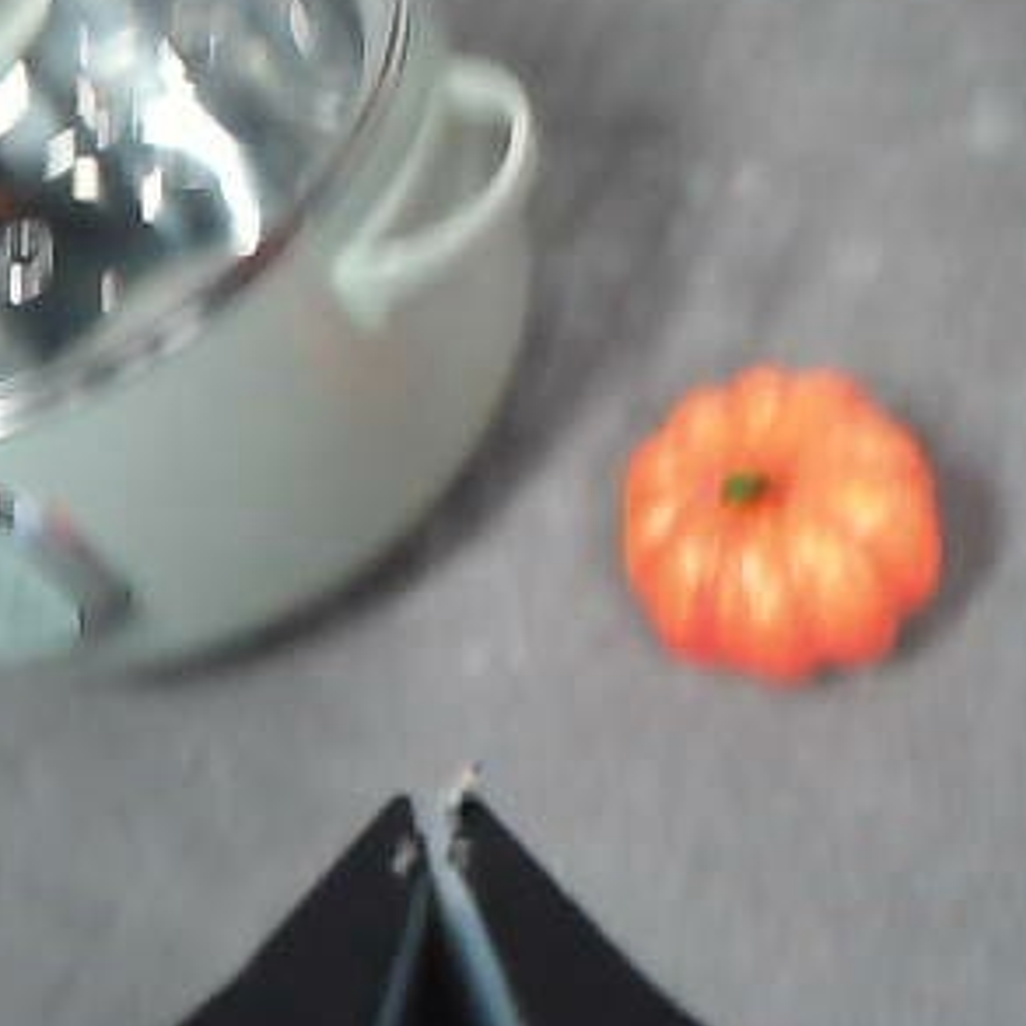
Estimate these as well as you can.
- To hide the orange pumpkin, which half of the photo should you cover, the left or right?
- Right.
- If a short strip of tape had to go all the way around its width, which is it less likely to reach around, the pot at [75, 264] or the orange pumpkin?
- The pot.
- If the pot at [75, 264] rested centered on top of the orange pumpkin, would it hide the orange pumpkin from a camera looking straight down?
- Yes.
